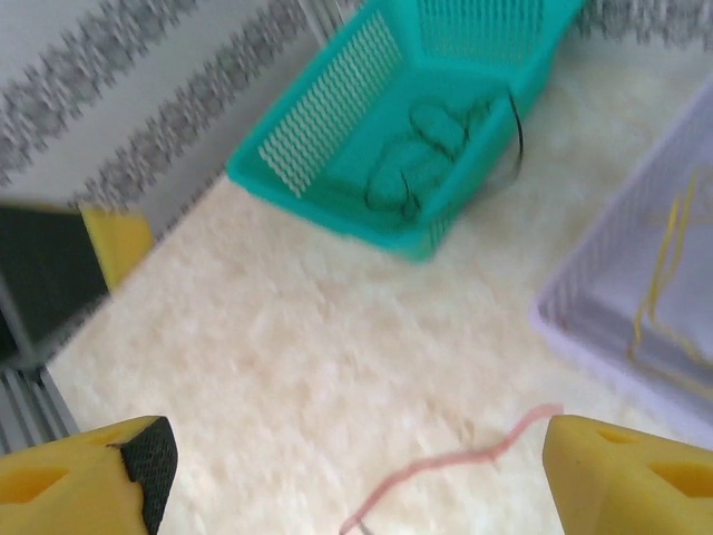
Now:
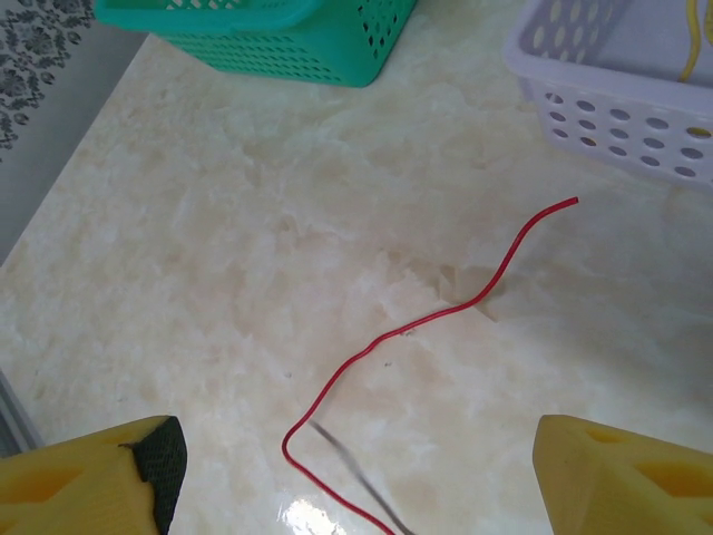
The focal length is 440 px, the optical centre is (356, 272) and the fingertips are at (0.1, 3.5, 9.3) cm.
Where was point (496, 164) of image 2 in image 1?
[510, 354]
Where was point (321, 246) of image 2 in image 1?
[375, 383]
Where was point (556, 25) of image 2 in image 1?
[561, 293]
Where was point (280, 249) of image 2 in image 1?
[341, 377]
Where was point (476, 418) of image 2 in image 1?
out of view
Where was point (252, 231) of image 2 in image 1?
[319, 356]
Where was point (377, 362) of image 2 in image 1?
[411, 485]
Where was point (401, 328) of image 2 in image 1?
[432, 462]
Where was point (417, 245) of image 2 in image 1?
[448, 400]
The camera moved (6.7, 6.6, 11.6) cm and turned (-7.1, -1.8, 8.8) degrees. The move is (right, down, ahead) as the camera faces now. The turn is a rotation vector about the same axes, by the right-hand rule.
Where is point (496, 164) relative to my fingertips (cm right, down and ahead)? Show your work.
Same point in image 1: (510, 354)
Lens distortion: small
Corrected for the turn = (510, 354) rotated by (7.1, 1.8, -8.8) degrees = (530, 274)
Shift in y = 274 - 164 = 110 px
Pixels from centre = 274 - 272 = 2 px
Depth = (focal length * move down - pixels from centre * move ahead) / shift = (440 * 6.6 - 2 * 11.6) / 110 = (2904 - 23.2) / 110 = 2880.8 / 110 = 26.2 cm
Right of the camera = (x - centre x) * depth / focal length = (496 - 356) * 26.2 / 440 = 8.3 cm
Down from the camera = (y - centre y) * depth / focal length = (164 - 272) * 26.2 / 440 = -6.4 cm
Offset = (right, down, depth) - fingertips = (8.3, -6.4, 26.2) - (0.1, 3.5, 9.3) = (8.2, -9.9, 16.9) cm
Between the fingers? no
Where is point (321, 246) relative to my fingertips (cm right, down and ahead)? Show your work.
Same point in image 1: (375, 383)
Lens distortion: small
Corrected for the turn = (375, 383) rotated by (7.1, 1.8, -8.8) degrees = (401, 322)
Shift in x = 401 - 321 = 80 px
Pixels from centre = 401 - 356 = 45 px
Depth = (focal length * move right - pixels from centre * move ahead) / shift = (440 * 6.7 - 45 * 11.6) / 80 = (2948 - 522) / 80 = 2426 / 80 = 30.3 cm
Right of the camera = (x - centre x) * depth / focal length = (321 - 356) * 30.3 / 440 = -2.4 cm
Down from the camera = (y - centre y) * depth / focal length = (246 - 272) * 30.3 / 440 = -1.8 cm
Offset = (right, down, depth) - fingertips = (-2.4, -1.8, 30.3) - (0.1, 3.5, 9.3) = (-2.5, -5.3, 21.0) cm
Between the fingers? no
